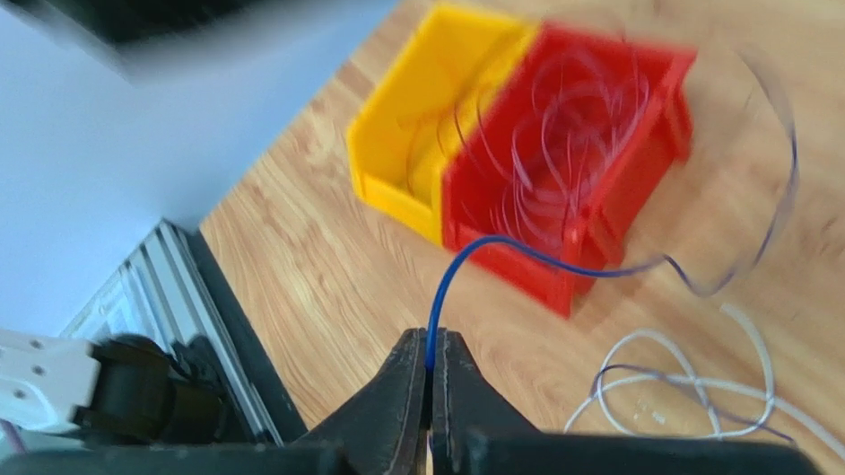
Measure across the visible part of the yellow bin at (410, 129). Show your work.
Real size ≈ 18.1 cm
Opposite edges: (383, 211), (474, 9)
Apparent size = √((474 - 383)² + (211 - 9)²) = 222 px
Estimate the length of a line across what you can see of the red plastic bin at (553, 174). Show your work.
Real size ≈ 14.0 cm
Opposite edges: (474, 132), (669, 167)
Apparent size = √((669 - 474)² + (167 - 132)²) = 198 px
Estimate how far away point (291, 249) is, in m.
0.597
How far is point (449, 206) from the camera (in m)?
0.428
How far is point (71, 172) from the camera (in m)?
0.647
